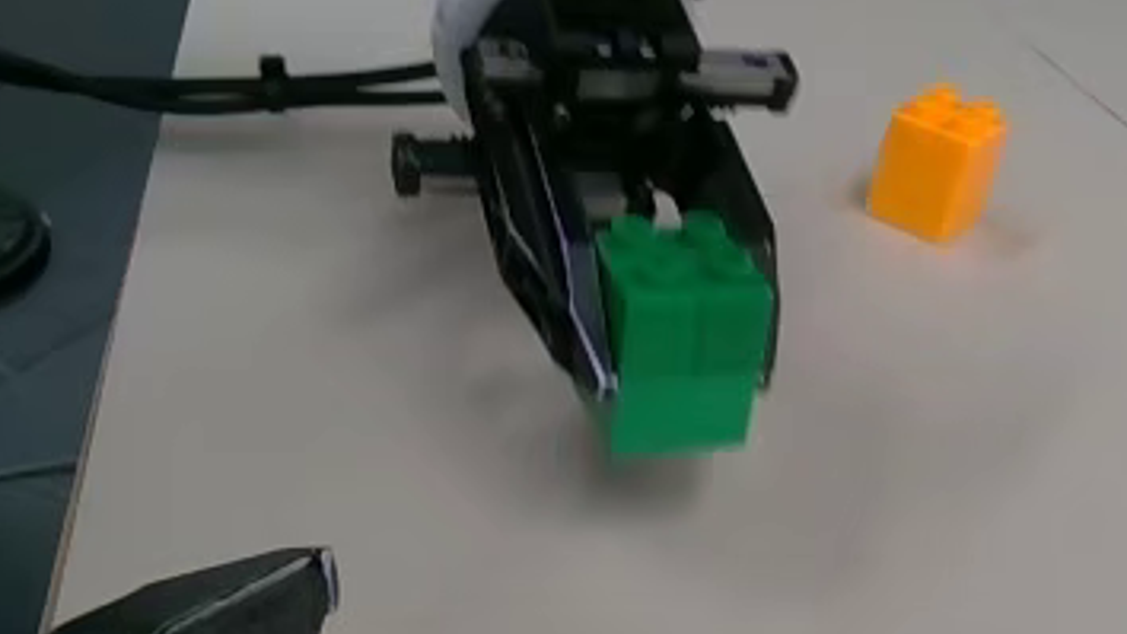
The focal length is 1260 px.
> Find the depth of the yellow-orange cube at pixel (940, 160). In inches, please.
~16.0 inches
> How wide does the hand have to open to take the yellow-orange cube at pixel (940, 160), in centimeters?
~4.1 centimeters
